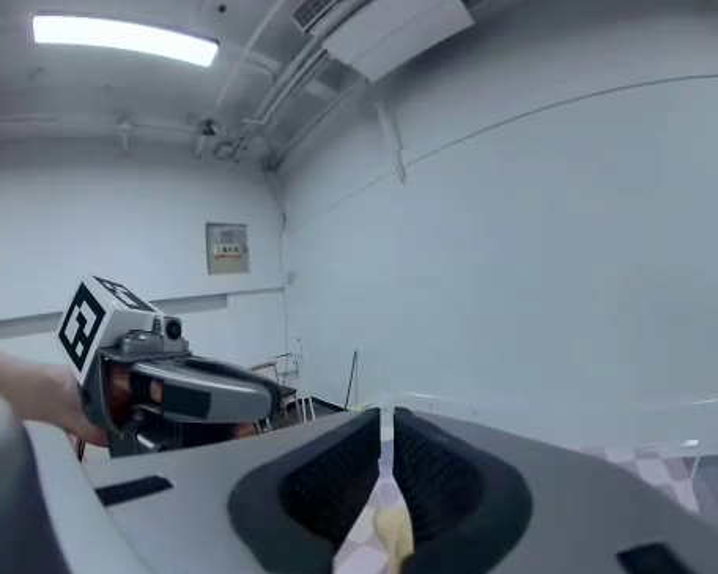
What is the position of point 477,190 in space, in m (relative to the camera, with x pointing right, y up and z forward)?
(0.705, 0.594, 1.269)

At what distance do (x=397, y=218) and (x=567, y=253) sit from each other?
114.1cm

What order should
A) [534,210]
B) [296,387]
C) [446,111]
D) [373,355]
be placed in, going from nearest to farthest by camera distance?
[534,210] → [446,111] → [373,355] → [296,387]

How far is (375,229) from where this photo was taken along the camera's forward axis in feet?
6.114

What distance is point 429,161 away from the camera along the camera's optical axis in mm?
1488

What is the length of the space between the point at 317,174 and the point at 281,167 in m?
0.792

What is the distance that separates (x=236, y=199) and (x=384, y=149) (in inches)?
71.02

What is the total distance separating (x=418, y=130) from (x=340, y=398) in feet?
8.273

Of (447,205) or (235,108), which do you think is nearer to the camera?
(447,205)

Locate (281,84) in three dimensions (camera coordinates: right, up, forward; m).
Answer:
(-0.710, 1.720, 1.668)

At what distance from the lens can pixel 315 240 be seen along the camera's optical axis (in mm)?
2432

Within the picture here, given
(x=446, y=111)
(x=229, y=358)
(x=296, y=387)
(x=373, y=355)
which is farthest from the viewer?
(x=296, y=387)

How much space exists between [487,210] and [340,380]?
78.70 inches

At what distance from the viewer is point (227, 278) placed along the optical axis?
2421mm

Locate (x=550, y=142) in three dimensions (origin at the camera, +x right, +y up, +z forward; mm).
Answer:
(1013, 803, 935)

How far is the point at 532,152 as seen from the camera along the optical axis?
3.324 ft

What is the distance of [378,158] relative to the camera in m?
1.790

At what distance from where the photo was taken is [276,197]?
9.489 feet

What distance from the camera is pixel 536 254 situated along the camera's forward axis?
106.6cm

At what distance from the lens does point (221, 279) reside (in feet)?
7.789

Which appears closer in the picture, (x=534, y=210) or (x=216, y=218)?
(x=534, y=210)

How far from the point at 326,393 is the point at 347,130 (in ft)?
8.857

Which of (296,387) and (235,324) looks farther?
(296,387)
